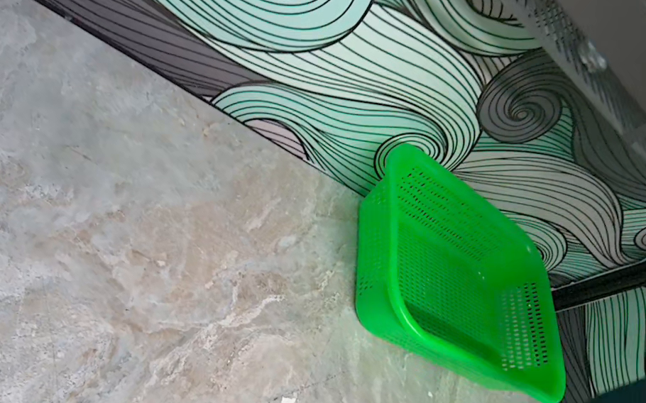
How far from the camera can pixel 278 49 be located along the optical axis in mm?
572

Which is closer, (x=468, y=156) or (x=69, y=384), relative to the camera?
(x=69, y=384)

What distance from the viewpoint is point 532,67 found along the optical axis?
59.3 cm

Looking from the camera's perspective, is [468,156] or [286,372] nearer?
[286,372]

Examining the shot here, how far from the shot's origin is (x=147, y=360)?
40.8cm

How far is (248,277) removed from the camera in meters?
0.521

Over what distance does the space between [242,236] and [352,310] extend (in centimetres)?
17.5

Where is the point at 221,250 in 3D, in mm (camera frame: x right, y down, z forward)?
(-113, 52, 512)

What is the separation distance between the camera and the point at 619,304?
2.953 feet

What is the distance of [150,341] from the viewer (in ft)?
1.366

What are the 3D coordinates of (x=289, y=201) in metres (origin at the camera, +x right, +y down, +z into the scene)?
(-0.046, 0.004, 0.614)

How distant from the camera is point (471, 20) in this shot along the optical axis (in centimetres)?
54.7

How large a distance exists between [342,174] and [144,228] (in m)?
0.340

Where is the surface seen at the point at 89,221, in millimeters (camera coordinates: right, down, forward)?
(-215, 19, 426)

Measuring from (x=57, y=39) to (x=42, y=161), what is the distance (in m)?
0.136

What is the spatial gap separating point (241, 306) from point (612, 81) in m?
0.380

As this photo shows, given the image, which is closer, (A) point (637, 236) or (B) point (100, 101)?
(B) point (100, 101)

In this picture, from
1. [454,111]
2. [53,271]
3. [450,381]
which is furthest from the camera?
[450,381]

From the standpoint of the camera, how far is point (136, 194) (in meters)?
0.470

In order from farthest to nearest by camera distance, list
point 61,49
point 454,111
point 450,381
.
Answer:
1. point 450,381
2. point 454,111
3. point 61,49

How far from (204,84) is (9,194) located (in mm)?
273

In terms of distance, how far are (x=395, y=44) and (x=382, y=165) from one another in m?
0.190

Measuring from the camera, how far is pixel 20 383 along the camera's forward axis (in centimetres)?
33.6
